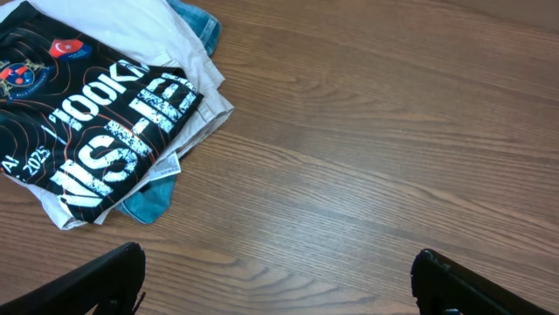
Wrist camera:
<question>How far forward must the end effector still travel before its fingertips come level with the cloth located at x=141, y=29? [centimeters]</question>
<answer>31.0</answer>
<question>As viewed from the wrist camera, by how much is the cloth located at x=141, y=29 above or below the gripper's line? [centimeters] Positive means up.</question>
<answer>+6.2</answer>
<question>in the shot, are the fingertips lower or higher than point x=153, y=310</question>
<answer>higher</answer>
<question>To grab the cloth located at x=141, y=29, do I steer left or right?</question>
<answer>left</answer>
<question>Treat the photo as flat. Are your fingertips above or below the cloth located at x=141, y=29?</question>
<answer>below</answer>
